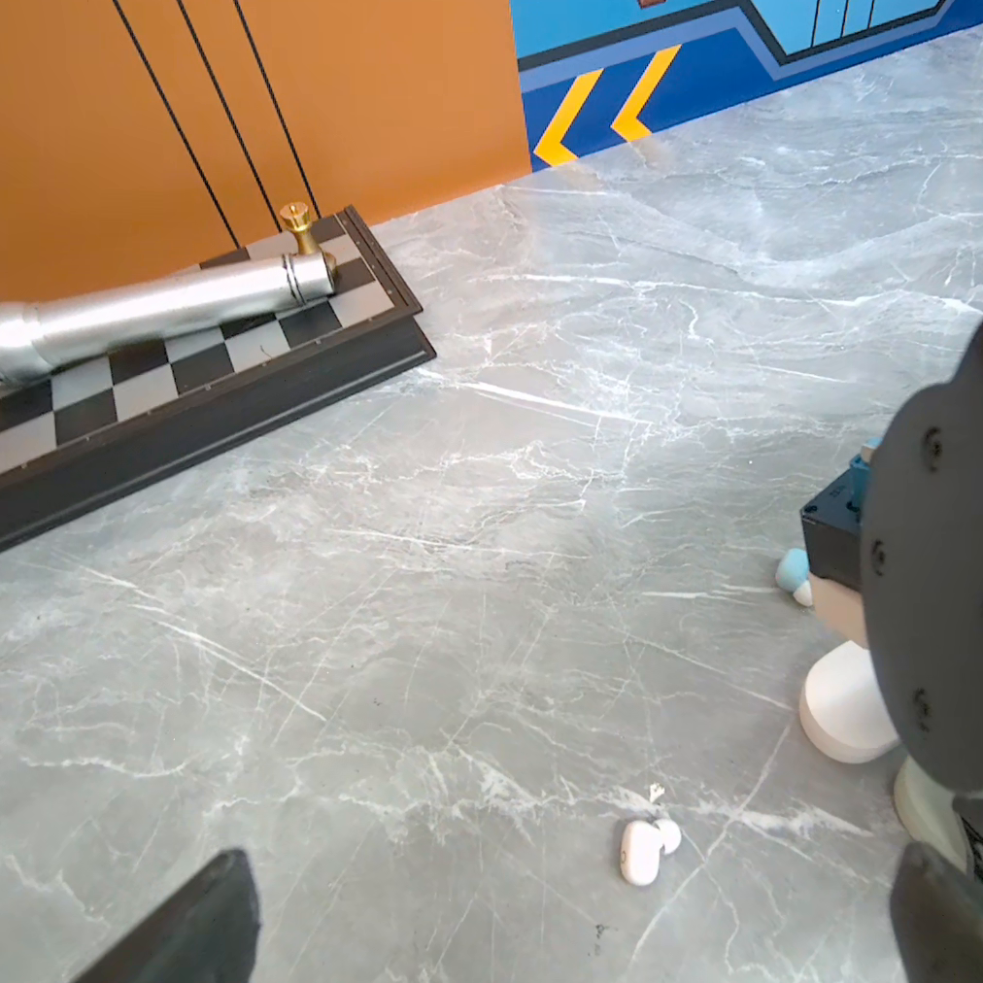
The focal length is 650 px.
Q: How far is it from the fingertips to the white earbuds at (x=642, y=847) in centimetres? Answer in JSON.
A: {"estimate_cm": 17.6}
